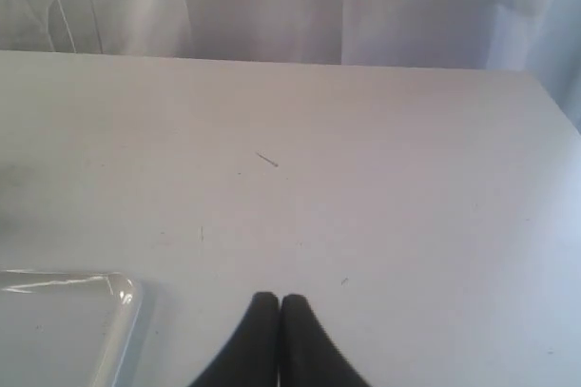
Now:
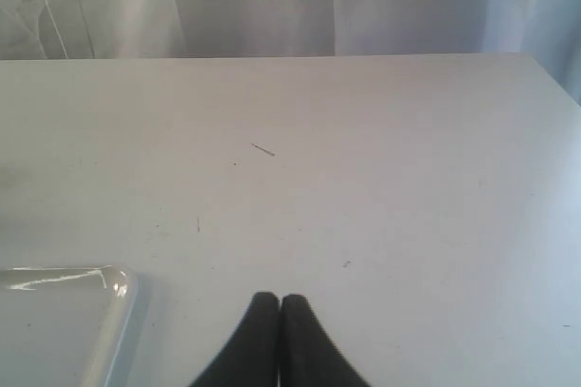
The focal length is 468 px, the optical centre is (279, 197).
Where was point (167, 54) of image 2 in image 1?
[175, 54]
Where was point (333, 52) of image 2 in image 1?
[339, 61]
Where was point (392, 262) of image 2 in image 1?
[389, 282]
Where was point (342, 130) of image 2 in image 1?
[346, 144]
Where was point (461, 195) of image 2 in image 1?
[459, 217]
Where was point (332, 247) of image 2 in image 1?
[332, 263]
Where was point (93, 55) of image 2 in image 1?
[101, 50]
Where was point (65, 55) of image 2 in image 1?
[73, 48]
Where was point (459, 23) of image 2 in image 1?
[466, 38]
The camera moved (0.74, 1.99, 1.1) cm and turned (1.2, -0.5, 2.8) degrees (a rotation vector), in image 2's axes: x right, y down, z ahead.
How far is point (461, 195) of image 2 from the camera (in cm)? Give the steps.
In image 1: (459, 217)
Lens distortion: small
Without the rotation = (459, 217) rotated by (-1.2, 0.5, -2.8) degrees = (465, 218)
Shift in y = 218 − 195 = 23 px
Pixels from centre = 218 − 197 = 21 px
Depth = (focal length × move down − pixels from centre × move ahead) ÷ shift = (468 × 1.99 − 21 × 1.1) ÷ 23 = (931.32 − 23.1) ÷ 23 = 908.22 ÷ 23 = 39.5 cm
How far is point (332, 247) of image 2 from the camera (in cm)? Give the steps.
In image 1: (332, 263)
Lens distortion: small
Without the rotation = (332, 263) rotated by (-1.2, 0.5, -2.8) degrees = (340, 270)
Shift in y = 270 − 247 = 23 px
Pixels from centre = 270 − 197 = 73 px
Depth = (focal length × move down − pixels from centre × move ahead) ÷ shift = (468 × 1.99 − 73 × 1.1) ÷ 23 = (931.32 − 80.3) ÷ 23 = 851.02 ÷ 23 = 37.0 cm
